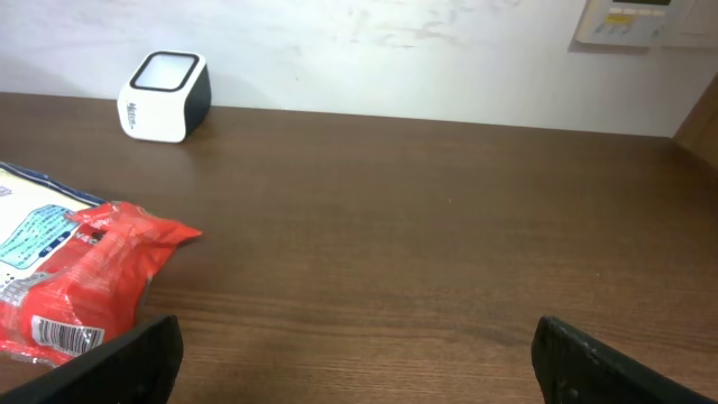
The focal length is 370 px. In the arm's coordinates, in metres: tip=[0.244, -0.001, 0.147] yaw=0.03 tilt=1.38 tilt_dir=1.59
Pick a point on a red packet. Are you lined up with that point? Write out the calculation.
Red packet: at (83, 279)
Where the gripper would land if lowered vertically: below the picture
Gap right in the picture ≈ -0.170 m
Gap up in the picture ≈ 0.101 m
Picture right, in the arm's axes = (cos(yaw), sin(yaw)) = (cos(0.03), sin(0.03)) = (1.000, 0.030)
Picture up, in the arm's axes = (-sin(yaw), cos(yaw)) = (-0.030, 1.000)
Move = gap right * picture right + gap up * picture up = -0.170 * (1.000, 0.030) + 0.101 * (-0.030, 1.000) = (-0.173, 0.096) m
Target = tip + move = (0.244, -0.001) + (-0.173, 0.096) = (0.071, 0.095) m
Length of the move = sqrt((-0.173)^2 + 0.096^2) = 0.198 m
Lined up (within 0.02 m)? 0.198 >= 0.02, so no
